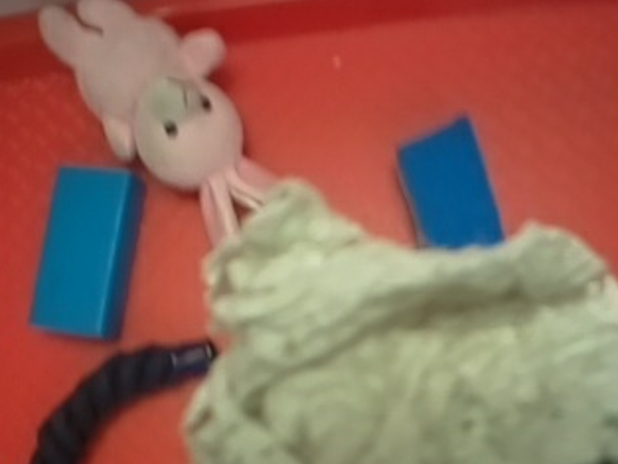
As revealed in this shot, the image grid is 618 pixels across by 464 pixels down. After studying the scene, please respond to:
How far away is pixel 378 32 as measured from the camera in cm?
25.6

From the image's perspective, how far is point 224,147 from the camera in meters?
0.233

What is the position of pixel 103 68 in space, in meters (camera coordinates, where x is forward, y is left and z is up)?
(0.236, 0.069, 0.055)

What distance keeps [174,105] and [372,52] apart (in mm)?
78

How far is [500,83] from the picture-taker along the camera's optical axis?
0.247 meters

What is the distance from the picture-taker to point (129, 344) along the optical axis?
0.242m

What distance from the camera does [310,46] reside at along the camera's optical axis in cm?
25.7

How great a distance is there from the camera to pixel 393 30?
255mm

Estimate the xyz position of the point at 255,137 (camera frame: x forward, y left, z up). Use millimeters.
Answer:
(252, 20, 35)

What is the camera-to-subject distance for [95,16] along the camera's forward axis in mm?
240

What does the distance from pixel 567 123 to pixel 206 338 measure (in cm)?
15.5

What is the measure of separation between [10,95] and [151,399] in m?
0.132

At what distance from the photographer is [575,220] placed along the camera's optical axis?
0.763 ft

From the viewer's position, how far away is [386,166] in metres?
0.245

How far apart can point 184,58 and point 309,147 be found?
0.171 ft

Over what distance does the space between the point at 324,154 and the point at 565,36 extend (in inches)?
4.01

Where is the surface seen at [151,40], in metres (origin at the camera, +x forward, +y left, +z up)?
(0.237, 0.053, 0.065)

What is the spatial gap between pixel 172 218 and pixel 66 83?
0.228ft
